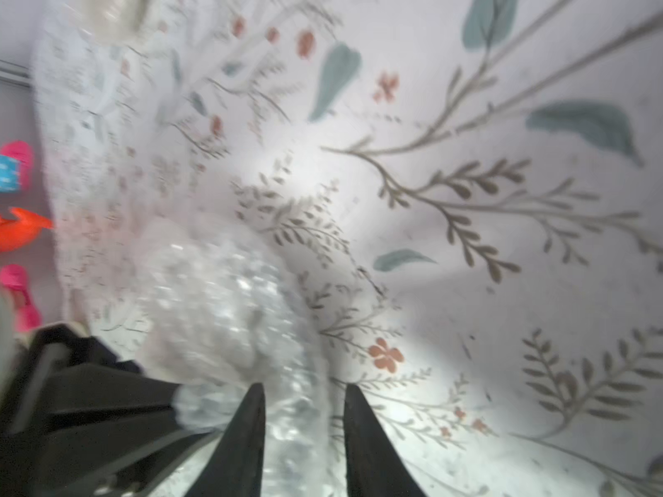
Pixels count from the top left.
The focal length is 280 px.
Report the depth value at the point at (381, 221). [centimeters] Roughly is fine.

12 centimeters

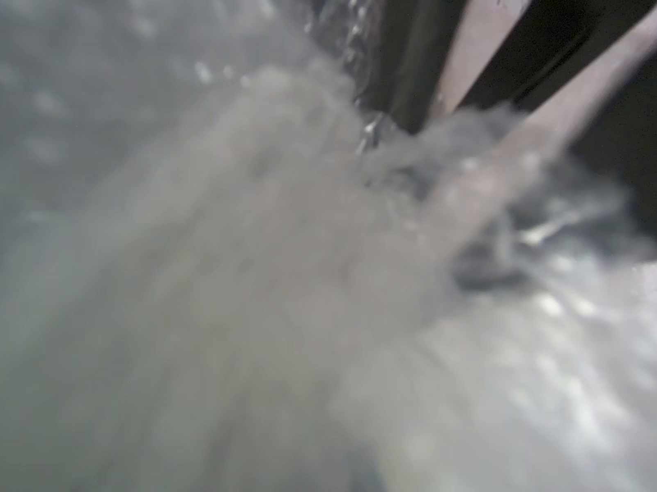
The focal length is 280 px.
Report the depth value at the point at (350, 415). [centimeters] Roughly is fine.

7 centimeters

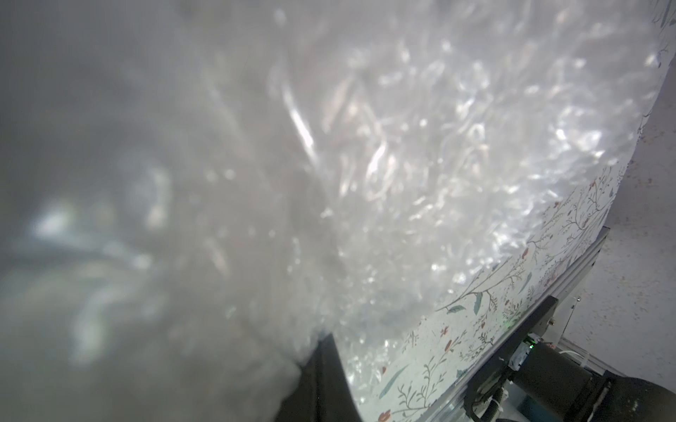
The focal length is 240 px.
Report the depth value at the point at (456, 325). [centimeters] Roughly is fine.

21 centimeters

